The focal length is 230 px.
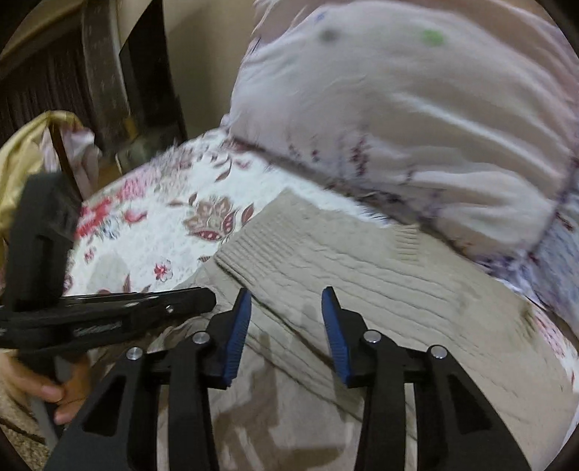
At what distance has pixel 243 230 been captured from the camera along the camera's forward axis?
9.16 inches

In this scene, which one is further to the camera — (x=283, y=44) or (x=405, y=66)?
(x=283, y=44)

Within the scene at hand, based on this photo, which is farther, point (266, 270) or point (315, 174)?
point (315, 174)

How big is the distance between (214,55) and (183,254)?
0.63 metres

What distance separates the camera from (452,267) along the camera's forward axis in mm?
189

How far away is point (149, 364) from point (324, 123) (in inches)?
10.40

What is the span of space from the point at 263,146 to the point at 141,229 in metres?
0.23

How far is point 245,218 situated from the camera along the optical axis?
259 mm

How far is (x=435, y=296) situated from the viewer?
0.17 meters

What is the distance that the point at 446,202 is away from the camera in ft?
0.62

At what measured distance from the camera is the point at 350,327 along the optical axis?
0.09 meters

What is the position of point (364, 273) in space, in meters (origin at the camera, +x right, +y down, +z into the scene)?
(0.067, 0.034, 0.193)

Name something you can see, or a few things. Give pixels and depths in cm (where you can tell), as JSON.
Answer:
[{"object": "bedspread", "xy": [158, 226], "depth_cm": 25.7}, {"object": "gold cloth", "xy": [17, 163]}, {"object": "sweater", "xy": [362, 279], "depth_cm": 19.0}]

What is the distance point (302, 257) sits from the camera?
0.21 metres

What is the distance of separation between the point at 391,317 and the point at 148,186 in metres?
0.39

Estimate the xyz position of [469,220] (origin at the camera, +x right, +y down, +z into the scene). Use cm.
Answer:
(18.0, -1.6, 17.7)

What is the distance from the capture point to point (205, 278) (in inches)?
7.78

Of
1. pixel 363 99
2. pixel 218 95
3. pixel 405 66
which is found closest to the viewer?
pixel 405 66
